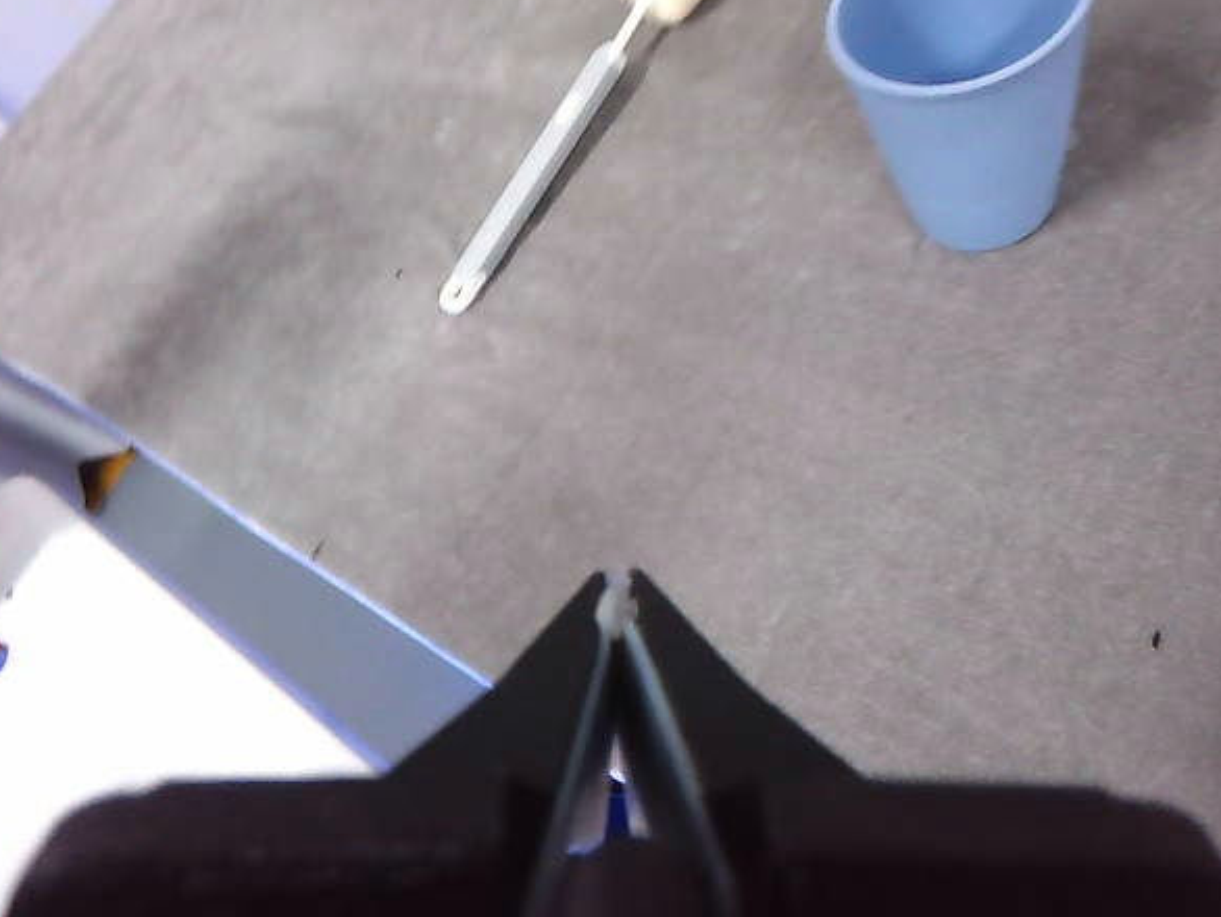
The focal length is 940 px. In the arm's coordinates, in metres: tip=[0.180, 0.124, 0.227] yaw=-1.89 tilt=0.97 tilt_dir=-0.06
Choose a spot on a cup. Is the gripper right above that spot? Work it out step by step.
Cup: at (957, 26)
Where the gripper would land: (844, 826)
Gap right in the picture: about 0.084 m
Gap up in the picture: about 0.262 m
Picture right, in the arm's axes = (cos(yaw), sin(yaw)) = (cos(-1.89), sin(-1.89)) = (-0.314, -0.949)
Picture up, in the arm's axes = (-sin(yaw), cos(yaw)) = (0.949, -0.314)
Move = gap right * picture right + gap up * picture up = 0.084 * (-0.314, -0.949) + 0.262 * (0.949, -0.314) = (0.222, -0.162) m
New position = tip + move = (0.180, 0.124) + (0.222, -0.162) = (0.402, -0.038) m
Length of the move = sqrt(0.222^2 + (-0.162)^2) = 0.275 m
Lined up (within 0.02 m)? 0.275 >= 0.02, so no
